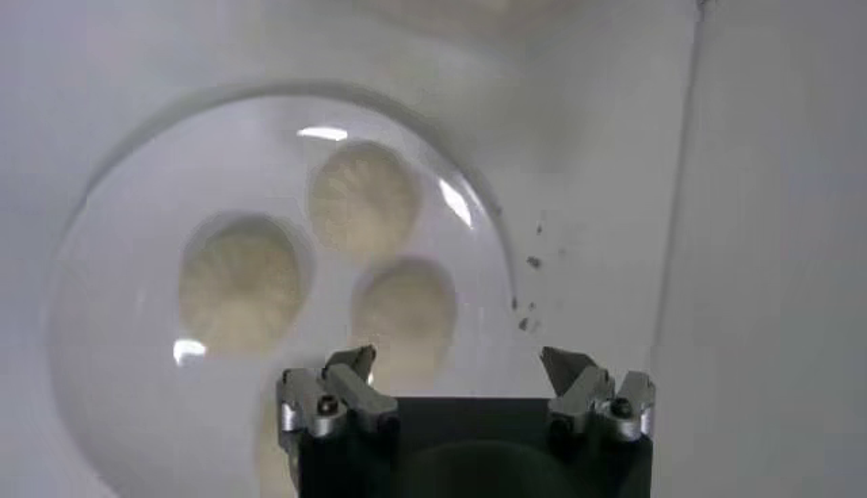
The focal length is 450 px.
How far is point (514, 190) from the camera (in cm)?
37.3
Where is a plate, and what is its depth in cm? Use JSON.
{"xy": [149, 176], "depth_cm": 28.4}
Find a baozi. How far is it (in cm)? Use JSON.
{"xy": [363, 199], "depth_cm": 33.5}
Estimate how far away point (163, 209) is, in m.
0.29
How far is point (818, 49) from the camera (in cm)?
38.2
